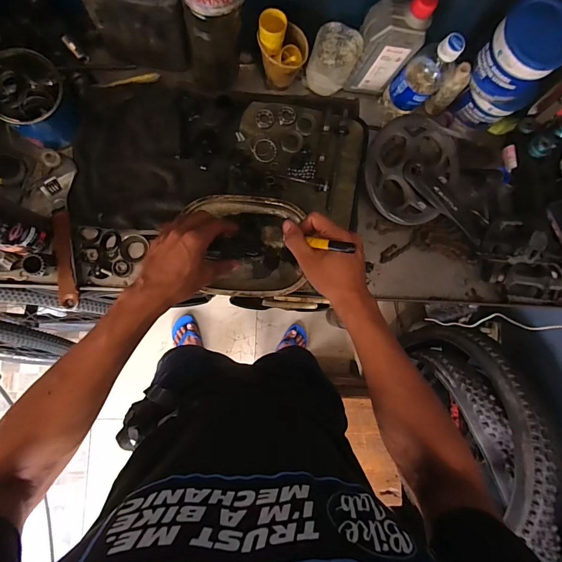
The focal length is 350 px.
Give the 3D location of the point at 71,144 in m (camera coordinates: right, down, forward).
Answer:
(-0.329, -0.214, 0.535)

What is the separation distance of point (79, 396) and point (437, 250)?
0.579m

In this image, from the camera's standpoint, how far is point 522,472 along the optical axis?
886mm

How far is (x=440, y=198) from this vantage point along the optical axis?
1.949 ft

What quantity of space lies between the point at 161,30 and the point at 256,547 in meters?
0.592

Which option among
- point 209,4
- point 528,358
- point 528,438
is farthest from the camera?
point 528,358

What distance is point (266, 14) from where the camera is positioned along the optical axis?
480 millimetres

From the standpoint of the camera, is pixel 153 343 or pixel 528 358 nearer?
pixel 528 358

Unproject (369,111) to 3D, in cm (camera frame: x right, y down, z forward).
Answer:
(16.3, -31.5, 64.2)

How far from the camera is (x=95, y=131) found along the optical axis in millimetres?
531

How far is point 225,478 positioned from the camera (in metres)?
0.280

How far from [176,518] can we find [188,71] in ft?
2.042

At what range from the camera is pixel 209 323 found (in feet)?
4.491

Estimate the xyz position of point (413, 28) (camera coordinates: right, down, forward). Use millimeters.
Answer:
(179, -343, 467)

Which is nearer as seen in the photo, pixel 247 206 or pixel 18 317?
pixel 247 206

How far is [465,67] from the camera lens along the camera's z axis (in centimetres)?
52.9

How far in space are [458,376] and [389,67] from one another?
0.892 meters

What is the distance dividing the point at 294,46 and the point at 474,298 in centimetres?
52.1

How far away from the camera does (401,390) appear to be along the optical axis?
0.409m

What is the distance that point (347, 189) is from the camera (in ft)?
1.976

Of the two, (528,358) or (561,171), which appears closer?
(561,171)

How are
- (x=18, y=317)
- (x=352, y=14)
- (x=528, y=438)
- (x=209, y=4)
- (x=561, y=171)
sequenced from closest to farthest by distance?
(x=209, y=4) < (x=352, y=14) < (x=561, y=171) < (x=528, y=438) < (x=18, y=317)

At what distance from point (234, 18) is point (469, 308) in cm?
107.8
